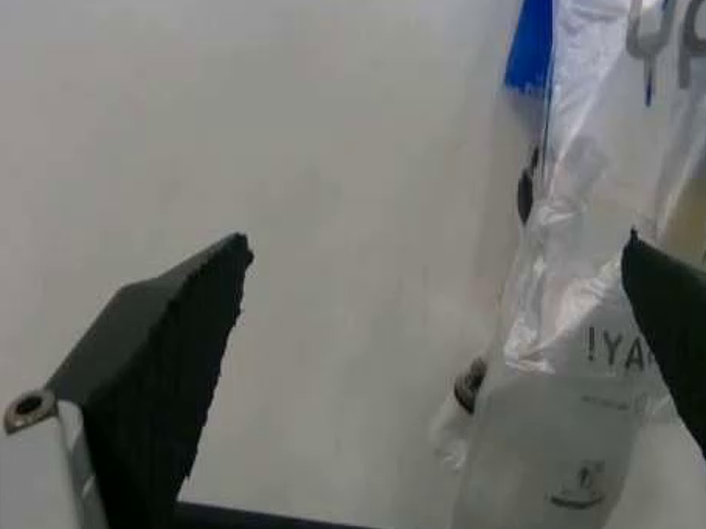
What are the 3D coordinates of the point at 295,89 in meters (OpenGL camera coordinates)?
(-0.036, 0.086, -0.332)

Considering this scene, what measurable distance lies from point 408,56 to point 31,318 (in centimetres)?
29.8

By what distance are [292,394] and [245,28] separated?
20.4 cm

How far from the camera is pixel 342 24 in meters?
0.320

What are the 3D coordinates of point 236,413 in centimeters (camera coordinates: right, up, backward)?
(-9.0, -8.8, -40.6)

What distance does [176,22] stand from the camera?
316mm

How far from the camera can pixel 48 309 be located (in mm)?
372

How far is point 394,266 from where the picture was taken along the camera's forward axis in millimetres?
372

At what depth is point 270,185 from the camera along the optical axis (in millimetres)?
352

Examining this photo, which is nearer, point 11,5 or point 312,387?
point 11,5

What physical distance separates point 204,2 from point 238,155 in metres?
0.074

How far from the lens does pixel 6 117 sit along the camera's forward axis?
32.9cm

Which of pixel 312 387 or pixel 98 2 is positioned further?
pixel 312 387

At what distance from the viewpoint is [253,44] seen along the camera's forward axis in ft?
1.055

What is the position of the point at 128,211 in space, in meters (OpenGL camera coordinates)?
(-0.151, 0.027, -0.353)

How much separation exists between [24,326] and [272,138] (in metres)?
0.207

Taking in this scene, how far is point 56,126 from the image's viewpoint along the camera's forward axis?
33.2 cm

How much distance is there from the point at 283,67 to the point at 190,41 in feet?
0.189

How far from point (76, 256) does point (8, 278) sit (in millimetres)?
48

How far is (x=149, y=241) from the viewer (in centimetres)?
36.0
